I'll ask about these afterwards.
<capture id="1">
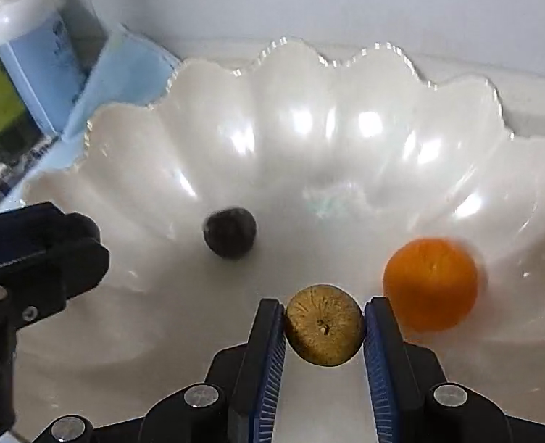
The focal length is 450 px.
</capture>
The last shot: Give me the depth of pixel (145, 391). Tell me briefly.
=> The depth is 20.0cm.
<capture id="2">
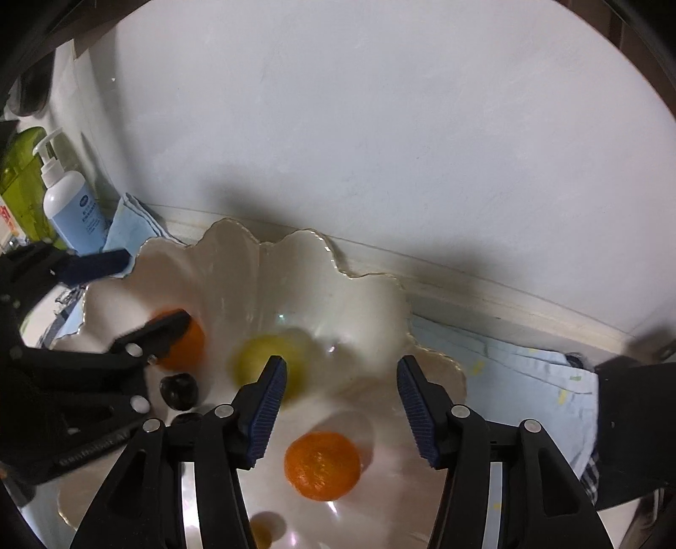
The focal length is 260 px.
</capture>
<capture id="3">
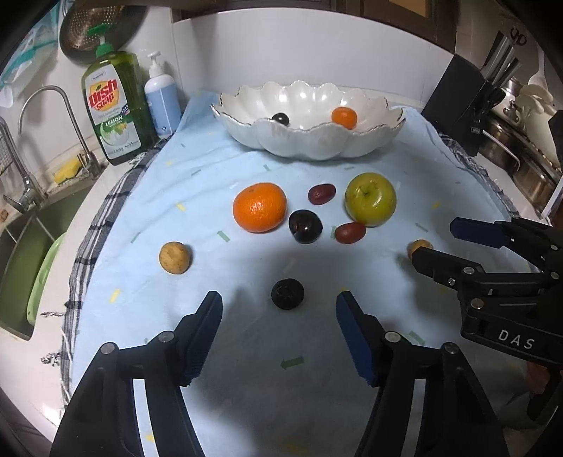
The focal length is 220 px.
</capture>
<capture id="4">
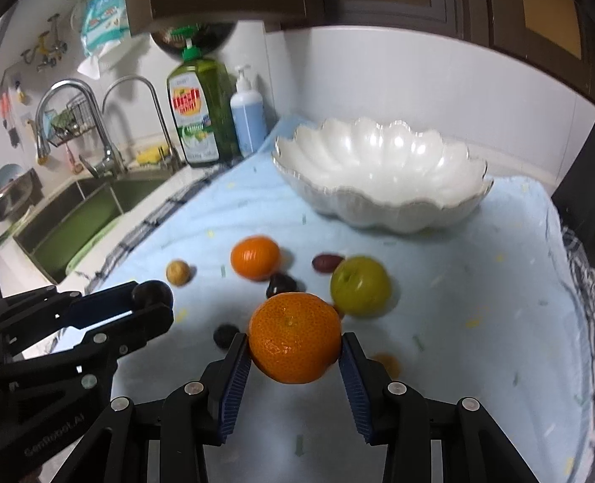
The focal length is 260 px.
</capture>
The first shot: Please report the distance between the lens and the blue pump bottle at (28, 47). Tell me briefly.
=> About 28.2cm.
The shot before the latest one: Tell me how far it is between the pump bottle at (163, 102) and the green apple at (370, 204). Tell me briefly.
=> The distance is about 37.7cm.
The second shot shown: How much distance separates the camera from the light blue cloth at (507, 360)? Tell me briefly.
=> Close to 18.5cm.
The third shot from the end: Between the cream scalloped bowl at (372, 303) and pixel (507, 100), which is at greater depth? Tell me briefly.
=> Probably the cream scalloped bowl at (372, 303).
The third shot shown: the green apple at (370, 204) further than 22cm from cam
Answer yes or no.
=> no
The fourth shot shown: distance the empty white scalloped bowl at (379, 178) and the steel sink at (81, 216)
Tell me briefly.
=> It comes to 75.6cm.
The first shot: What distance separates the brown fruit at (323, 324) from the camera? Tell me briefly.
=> The depth is 11.3cm.
